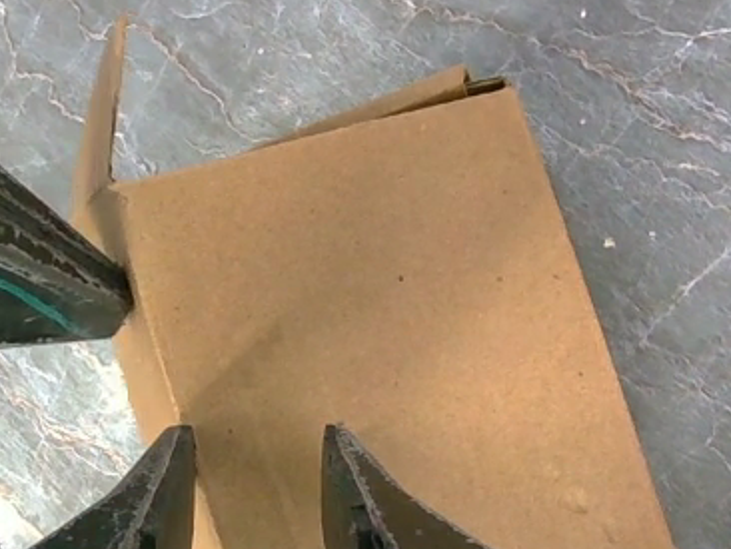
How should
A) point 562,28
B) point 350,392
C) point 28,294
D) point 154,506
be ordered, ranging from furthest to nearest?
point 562,28 > point 350,392 > point 28,294 > point 154,506

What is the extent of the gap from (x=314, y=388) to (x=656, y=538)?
81 mm

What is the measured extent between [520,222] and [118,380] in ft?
0.47

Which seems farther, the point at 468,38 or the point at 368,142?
the point at 468,38

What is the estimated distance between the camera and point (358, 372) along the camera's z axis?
156mm

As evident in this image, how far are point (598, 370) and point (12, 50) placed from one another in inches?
8.43

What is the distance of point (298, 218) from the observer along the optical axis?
0.16 metres

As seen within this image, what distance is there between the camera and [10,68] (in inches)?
10.25

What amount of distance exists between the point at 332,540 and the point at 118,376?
14.9cm

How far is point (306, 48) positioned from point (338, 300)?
0.11m

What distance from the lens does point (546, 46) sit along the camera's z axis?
0.23 metres

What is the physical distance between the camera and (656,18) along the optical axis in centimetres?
22.5

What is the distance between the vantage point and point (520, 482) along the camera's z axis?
6.39 inches

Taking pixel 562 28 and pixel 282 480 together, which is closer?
pixel 282 480

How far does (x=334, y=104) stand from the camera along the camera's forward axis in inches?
9.42

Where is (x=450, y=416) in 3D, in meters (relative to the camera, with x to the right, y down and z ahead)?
(0.017, 0.029, 0.160)

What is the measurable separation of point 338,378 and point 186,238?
0.133 ft

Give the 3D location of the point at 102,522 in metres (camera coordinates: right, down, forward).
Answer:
(-0.033, 0.031, 0.093)

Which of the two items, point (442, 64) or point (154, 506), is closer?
point (154, 506)

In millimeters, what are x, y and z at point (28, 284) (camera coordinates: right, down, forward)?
(-57, 1, 128)

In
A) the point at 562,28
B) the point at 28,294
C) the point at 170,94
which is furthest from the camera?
the point at 170,94

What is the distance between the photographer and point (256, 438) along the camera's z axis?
0.15m

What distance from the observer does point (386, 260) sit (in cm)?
16.1
